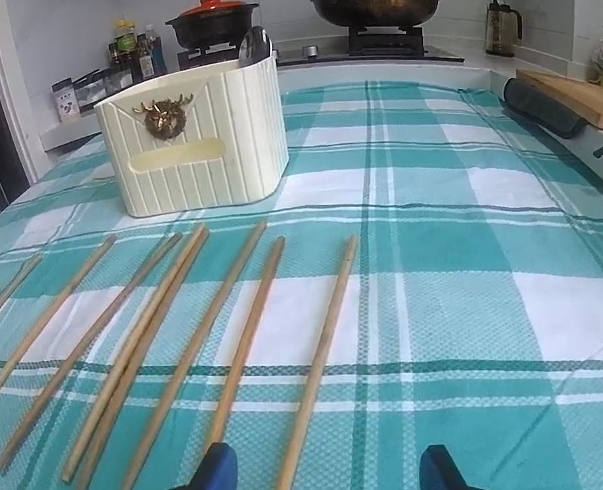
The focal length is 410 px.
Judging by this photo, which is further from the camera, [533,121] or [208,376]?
[533,121]

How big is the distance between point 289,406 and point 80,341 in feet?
0.505

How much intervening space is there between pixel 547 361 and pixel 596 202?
0.776 feet

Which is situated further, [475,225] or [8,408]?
[475,225]

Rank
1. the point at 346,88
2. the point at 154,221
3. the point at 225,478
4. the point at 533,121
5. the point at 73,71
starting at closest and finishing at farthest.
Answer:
the point at 225,478 < the point at 154,221 < the point at 533,121 < the point at 346,88 < the point at 73,71

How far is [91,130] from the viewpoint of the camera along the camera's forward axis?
828mm

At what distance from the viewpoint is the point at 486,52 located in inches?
41.45

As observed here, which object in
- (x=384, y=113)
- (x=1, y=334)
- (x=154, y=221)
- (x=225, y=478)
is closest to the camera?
(x=225, y=478)

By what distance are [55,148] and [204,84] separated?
2.559 feet

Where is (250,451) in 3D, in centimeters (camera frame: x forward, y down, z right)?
(15.5, 8.7, -2.3)

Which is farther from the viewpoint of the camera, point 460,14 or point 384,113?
point 460,14

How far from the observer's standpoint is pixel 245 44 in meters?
0.385

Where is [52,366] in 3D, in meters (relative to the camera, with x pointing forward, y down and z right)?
(0.215, 0.067, -0.161)

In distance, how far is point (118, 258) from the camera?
320mm

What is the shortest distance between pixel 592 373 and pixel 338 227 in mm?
202

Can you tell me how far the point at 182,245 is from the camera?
12.43 inches

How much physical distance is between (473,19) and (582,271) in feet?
3.923

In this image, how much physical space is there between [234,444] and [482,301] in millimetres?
157

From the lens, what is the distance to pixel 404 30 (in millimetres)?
881

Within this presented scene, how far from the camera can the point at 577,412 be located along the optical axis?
14.3cm

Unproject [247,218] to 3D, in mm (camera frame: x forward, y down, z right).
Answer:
(338, -23, -45)

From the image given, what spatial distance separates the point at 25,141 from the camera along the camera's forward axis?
789 millimetres

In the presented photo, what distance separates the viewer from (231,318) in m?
0.232
